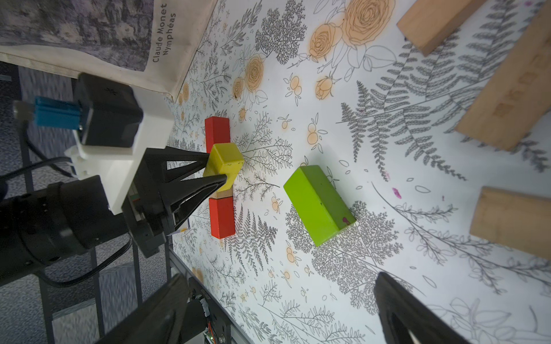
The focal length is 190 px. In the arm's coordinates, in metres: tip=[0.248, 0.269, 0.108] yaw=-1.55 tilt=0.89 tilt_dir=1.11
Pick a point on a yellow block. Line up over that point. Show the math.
Yellow block: pixel (227, 159)
Where the gripper would land: (366, 230)
Offset right in the picture: about -0.146 m
Offset up in the picture: about 0.053 m
Picture right, in the arm's axes = (cos(yaw), sin(yaw)) = (cos(-1.55), sin(-1.55)) = (0.021, -1.000)
Picture up, in the arm's axes = (-sin(yaw), cos(yaw)) = (1.000, 0.021)
Move = offset right * picture right + offset up * picture up = -0.146 * (0.021, -1.000) + 0.053 * (1.000, 0.021) = (0.050, 0.147) m
Target = tip + move = (0.248, 0.269) + (0.050, 0.147) = (0.298, 0.416) m
Distance to move = sqrt(0.050^2 + 0.147^2) = 0.155 m
Lined up before moving (within 0.02 m)? 0.155 >= 0.02, so no
